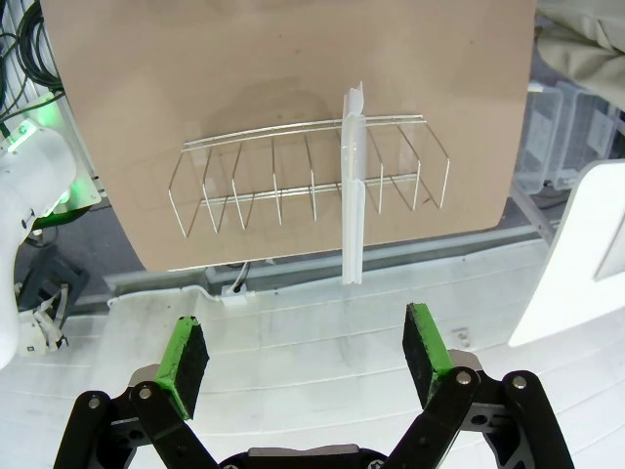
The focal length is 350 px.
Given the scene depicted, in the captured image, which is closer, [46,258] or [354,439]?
[354,439]

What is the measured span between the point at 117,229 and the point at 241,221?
4.484ft

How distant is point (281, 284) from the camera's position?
6.083 feet

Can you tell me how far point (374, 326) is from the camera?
159.0 centimetres

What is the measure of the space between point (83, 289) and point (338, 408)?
156.5 centimetres

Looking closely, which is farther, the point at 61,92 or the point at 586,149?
the point at 586,149

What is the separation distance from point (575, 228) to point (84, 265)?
212.2 centimetres

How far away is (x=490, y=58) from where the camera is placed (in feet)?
1.19

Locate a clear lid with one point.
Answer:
[353,186]

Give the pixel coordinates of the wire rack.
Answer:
[292, 176]

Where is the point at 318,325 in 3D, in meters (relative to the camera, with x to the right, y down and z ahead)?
(0.034, 0.398, 1.633)

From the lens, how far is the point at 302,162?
0.45m

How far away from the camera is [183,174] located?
440 mm

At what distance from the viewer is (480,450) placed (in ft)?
3.48

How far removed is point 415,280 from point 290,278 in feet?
2.14

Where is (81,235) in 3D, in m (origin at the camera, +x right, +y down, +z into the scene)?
(-1.193, -0.026, 1.572)

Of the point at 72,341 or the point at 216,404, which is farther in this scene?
the point at 72,341

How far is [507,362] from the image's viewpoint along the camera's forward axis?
52.06 inches

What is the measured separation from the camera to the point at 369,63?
367mm
